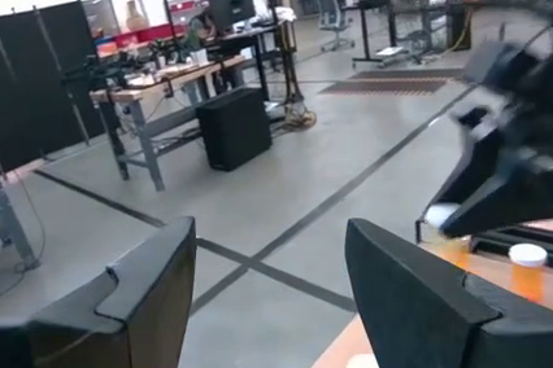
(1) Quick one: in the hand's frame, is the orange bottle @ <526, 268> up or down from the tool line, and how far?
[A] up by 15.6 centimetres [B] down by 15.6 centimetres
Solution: [B] down by 15.6 centimetres
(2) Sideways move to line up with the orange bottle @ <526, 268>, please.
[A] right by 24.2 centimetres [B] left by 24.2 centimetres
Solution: [A] right by 24.2 centimetres
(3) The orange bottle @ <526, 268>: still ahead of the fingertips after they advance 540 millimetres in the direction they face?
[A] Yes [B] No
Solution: [B] No
